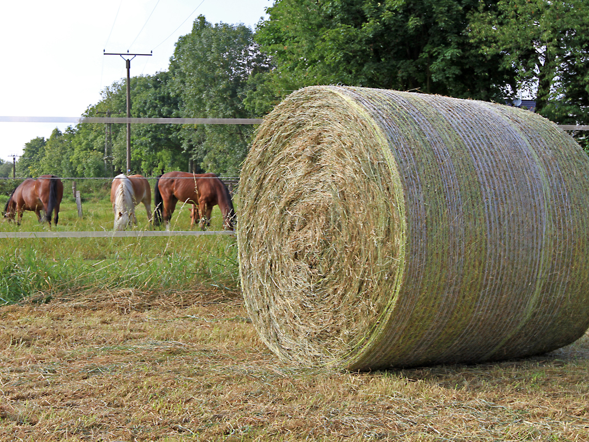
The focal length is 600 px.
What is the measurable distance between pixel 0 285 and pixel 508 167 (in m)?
4.02

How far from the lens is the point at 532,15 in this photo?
56.1 ft

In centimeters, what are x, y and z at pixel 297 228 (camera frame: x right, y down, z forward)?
(2, 5, 368)

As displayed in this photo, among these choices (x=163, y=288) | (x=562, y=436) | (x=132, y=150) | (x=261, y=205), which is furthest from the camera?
(x=132, y=150)

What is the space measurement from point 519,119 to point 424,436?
202 cm

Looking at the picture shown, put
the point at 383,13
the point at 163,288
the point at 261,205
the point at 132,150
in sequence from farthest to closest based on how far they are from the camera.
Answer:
the point at 132,150
the point at 383,13
the point at 163,288
the point at 261,205

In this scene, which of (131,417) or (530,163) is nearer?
(131,417)

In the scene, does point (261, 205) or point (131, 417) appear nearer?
point (131, 417)

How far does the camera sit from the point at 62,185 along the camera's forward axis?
5642 mm

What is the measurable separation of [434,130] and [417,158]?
12.0 inches

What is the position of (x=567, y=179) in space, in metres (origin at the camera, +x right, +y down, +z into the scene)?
(1.47, -0.22, 3.20)

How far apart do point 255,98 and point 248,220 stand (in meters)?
27.4

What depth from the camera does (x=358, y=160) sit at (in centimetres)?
318

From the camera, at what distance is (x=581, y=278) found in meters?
3.13

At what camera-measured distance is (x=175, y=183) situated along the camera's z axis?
577cm

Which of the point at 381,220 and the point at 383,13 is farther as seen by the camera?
the point at 383,13

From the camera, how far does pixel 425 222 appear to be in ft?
8.96

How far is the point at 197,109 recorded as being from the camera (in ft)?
130

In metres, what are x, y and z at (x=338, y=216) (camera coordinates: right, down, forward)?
(0.24, -0.03, 3.35)

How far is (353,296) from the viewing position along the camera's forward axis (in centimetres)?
317

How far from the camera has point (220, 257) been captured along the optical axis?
5.46 metres

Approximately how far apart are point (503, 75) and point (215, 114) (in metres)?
22.4

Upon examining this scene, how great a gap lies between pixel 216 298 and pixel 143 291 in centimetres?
62
